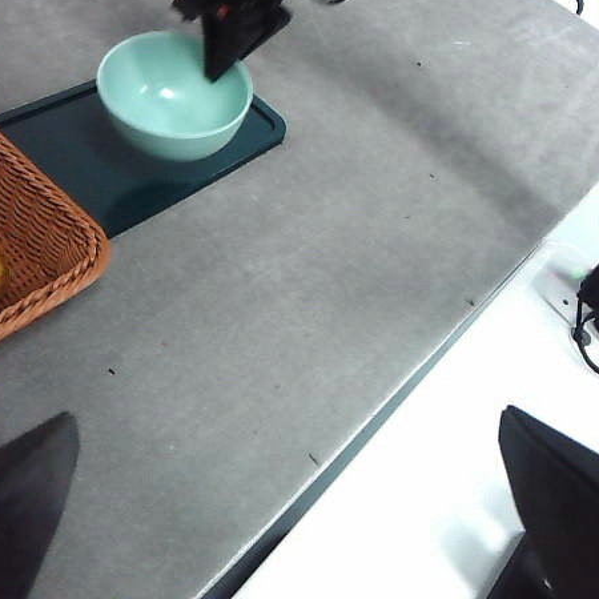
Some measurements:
(1) Is the teal bowl's width under 5.6 centimeters?
Solution: no
(2) which one closer to camera, the teal bowl or the wicker basket? Answer in a sentence.
Solution: Out of the teal bowl and the wicker basket, closest to the camera is the wicker basket.
